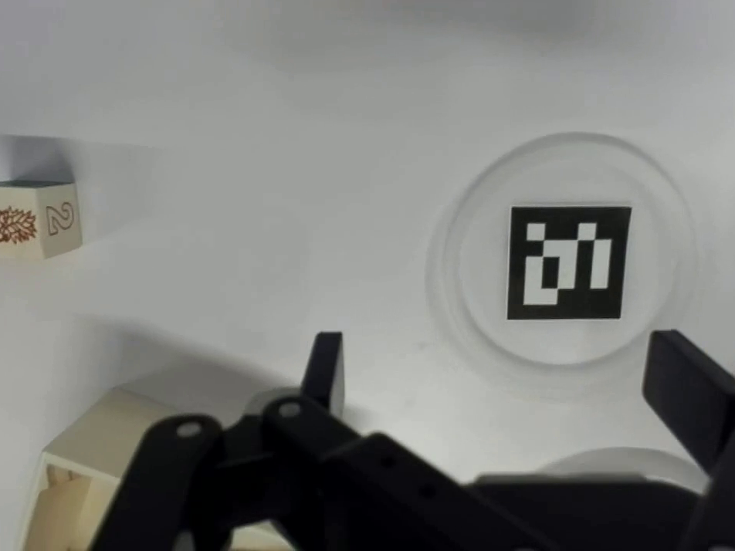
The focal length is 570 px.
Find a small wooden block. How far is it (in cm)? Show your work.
Pixel: (25, 220)
Opposite edges: (25, 180), (25, 258)
Span in pixels = 258 − 180 = 78 px
Physical span ≈ 3.3 cm
Depth = focal length × physical span / span in pixels = 570 × 3.3 / 78 = 24.1 cm
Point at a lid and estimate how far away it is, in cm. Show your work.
Pixel: (563, 260)
Opposite edges: (483, 373), (646, 154)
Span in pixels = √((646 − 483)² + (373 − 154)²) = 273 px
Physical span ≈ 12.8 cm
Depth = focal length × physical span / span in pixels = 570 × 12.8 / 273 = 26.7 cm
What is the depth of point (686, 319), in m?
0.278
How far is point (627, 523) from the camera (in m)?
0.086
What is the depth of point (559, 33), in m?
0.246
